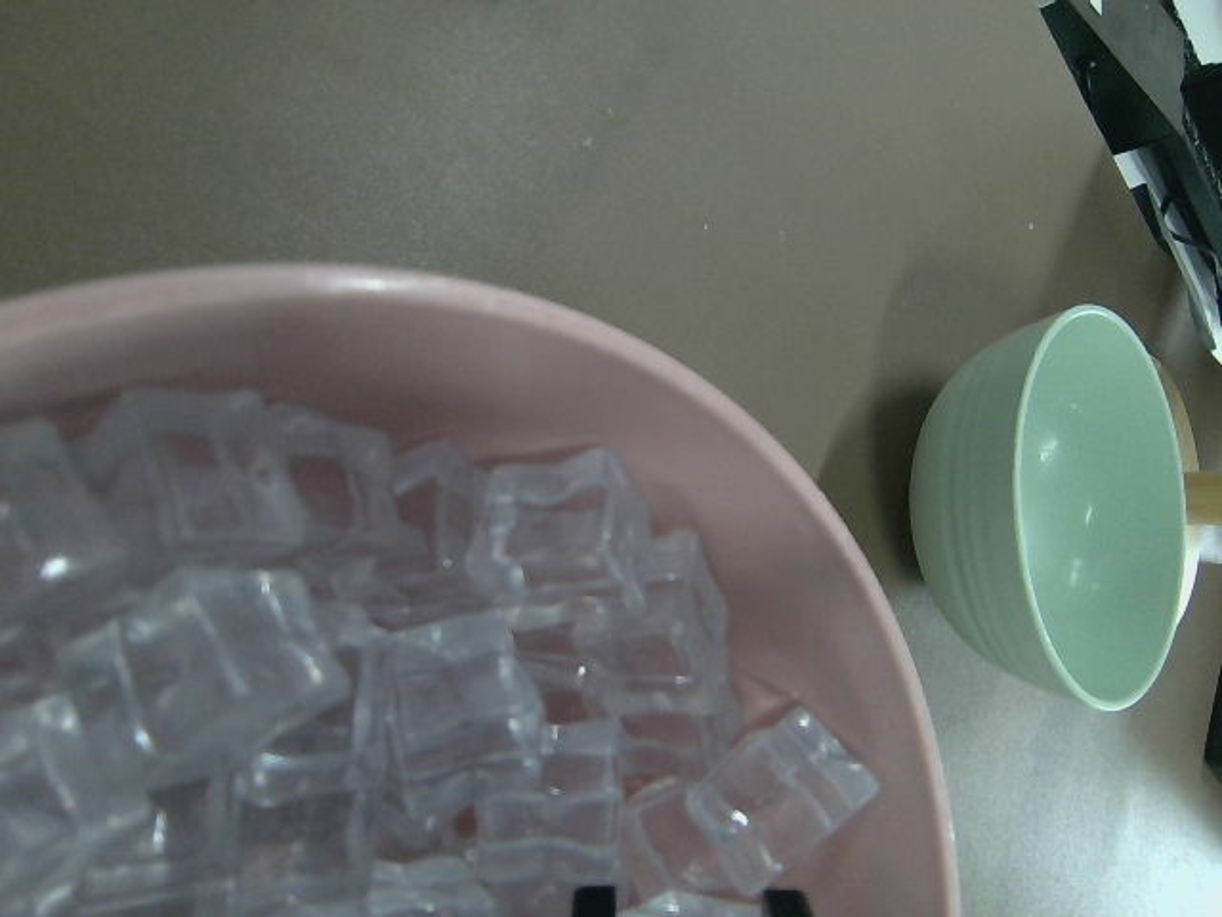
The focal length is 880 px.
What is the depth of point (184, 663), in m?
0.136
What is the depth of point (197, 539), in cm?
14.0
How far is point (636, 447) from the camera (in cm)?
16.1
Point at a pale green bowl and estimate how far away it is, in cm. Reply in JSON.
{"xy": [1045, 497], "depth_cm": 34.7}
